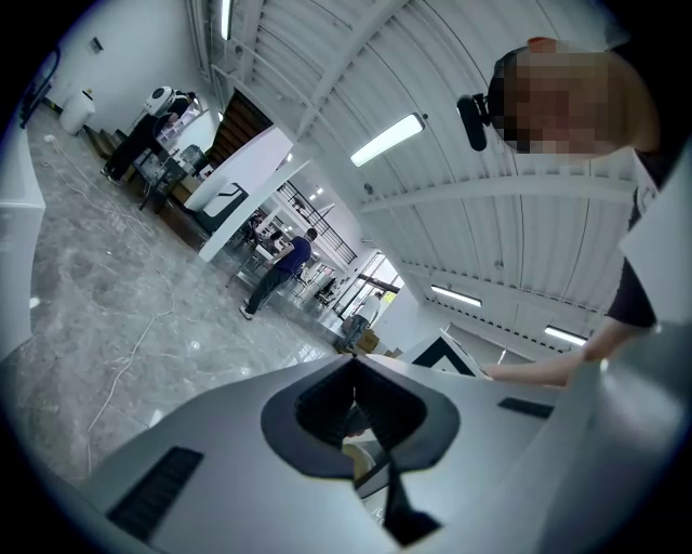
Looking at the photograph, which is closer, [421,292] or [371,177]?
[371,177]

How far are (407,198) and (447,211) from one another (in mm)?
606

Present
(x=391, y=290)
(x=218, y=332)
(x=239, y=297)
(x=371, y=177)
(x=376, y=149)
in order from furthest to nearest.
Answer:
(x=391, y=290), (x=371, y=177), (x=239, y=297), (x=376, y=149), (x=218, y=332)

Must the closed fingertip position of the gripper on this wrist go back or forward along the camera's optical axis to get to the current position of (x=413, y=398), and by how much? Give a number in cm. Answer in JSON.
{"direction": "back", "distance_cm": 4.4}

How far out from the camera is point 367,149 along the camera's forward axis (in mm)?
1696

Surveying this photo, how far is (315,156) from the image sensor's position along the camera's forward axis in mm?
2650

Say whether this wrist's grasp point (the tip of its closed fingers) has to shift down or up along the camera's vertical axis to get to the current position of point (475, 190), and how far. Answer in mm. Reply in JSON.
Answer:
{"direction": "up", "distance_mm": 921}

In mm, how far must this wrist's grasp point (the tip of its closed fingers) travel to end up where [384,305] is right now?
5646

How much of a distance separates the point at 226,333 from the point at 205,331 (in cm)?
23.5

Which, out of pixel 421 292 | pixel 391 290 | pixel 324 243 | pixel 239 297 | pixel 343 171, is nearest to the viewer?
pixel 239 297

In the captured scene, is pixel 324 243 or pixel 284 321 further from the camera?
pixel 324 243

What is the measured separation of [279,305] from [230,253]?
138.5 cm

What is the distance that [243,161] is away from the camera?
2466 mm

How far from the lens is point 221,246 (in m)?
2.306

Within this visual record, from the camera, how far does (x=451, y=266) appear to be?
2.962 metres

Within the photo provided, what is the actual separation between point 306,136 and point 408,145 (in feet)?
6.584

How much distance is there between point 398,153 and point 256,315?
2.998 m

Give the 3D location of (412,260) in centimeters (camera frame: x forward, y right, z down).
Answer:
(388.5, 158.3, -34.7)

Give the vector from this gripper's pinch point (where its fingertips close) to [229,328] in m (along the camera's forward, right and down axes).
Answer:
(1.335, -1.255, 0.516)

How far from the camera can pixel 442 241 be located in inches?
102.13

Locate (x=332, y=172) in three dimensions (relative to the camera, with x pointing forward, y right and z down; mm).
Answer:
(2888, -317, -1993)

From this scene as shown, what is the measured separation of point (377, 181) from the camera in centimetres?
248.1

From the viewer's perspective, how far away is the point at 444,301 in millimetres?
4338

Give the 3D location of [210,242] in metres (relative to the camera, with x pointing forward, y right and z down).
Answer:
(2.187, -2.273, -0.515)

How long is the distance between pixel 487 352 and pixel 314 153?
6.021 metres

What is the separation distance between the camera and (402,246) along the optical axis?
3670 millimetres
